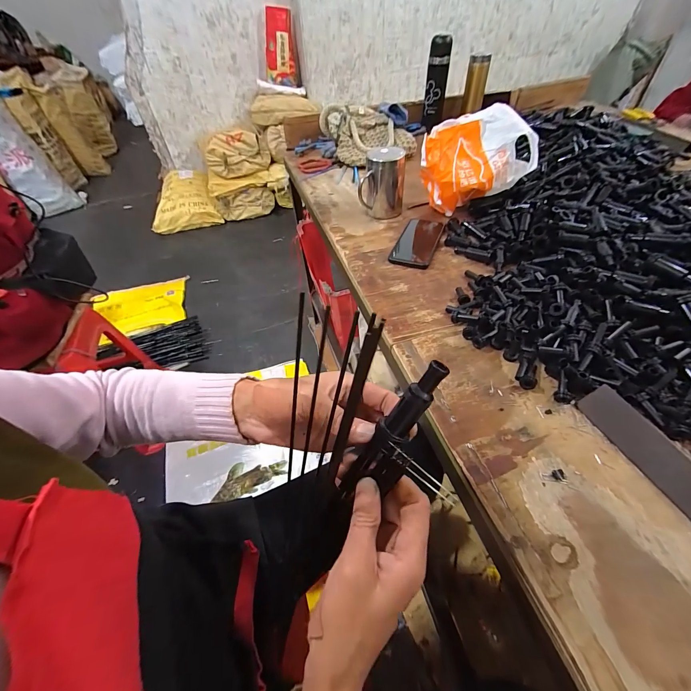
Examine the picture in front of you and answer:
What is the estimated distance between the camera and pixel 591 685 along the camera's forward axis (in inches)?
8.88

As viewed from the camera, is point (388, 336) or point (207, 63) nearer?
point (388, 336)

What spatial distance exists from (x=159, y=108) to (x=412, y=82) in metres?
1.65

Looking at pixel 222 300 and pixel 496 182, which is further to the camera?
pixel 222 300

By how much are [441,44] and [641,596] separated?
1212 mm

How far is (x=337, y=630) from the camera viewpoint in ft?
0.64

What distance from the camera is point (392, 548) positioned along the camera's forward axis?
0.22m

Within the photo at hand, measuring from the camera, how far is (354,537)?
8.74 inches

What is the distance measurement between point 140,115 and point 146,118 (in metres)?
0.06

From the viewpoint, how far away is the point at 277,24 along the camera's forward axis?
181.5cm

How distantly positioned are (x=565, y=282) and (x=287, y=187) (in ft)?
6.38

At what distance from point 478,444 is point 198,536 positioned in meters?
0.35

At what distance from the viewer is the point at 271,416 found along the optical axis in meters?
0.25

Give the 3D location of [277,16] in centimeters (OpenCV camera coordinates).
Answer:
(-39.1, -189.7, 183.2)

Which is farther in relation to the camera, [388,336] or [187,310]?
[187,310]

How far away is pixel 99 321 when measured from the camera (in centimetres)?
103.0

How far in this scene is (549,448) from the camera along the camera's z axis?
339 millimetres

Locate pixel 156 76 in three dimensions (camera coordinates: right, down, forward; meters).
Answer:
(-1.124, -1.601, 1.891)

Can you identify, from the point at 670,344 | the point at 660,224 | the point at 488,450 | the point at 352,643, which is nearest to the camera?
the point at 352,643

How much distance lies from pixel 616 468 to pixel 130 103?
2991 mm

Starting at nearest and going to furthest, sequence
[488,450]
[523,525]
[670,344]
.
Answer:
1. [523,525]
2. [488,450]
3. [670,344]

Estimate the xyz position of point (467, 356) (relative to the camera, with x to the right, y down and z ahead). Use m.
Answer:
(0.165, 0.014, 0.430)

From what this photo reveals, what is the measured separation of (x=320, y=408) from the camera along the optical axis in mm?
244
